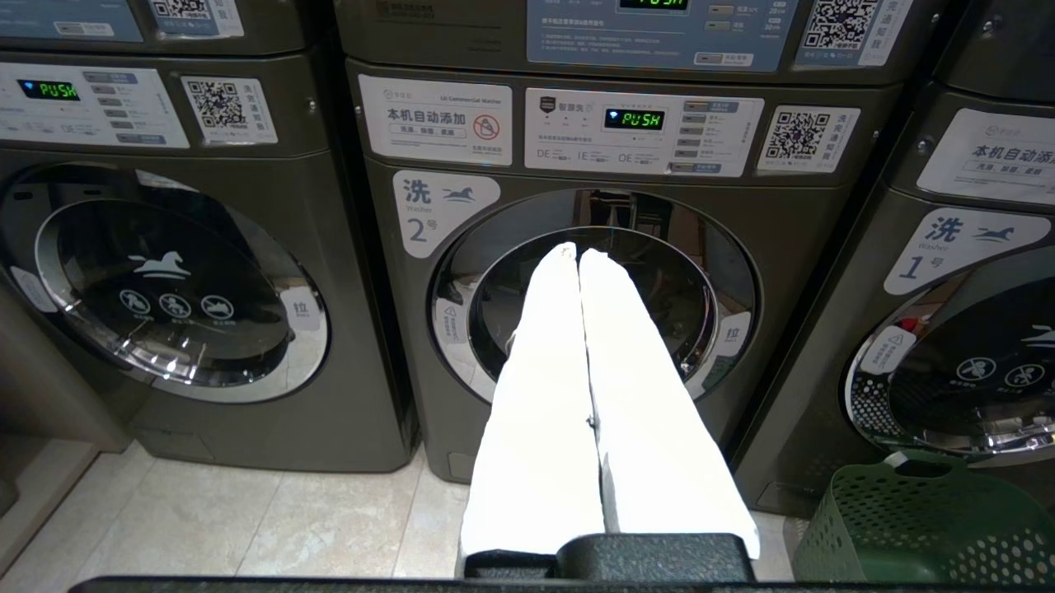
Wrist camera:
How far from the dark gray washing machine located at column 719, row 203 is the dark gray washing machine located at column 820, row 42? The distance is about 215mm.
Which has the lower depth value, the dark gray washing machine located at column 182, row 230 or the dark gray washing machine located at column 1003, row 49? The dark gray washing machine located at column 1003, row 49 sits closer.
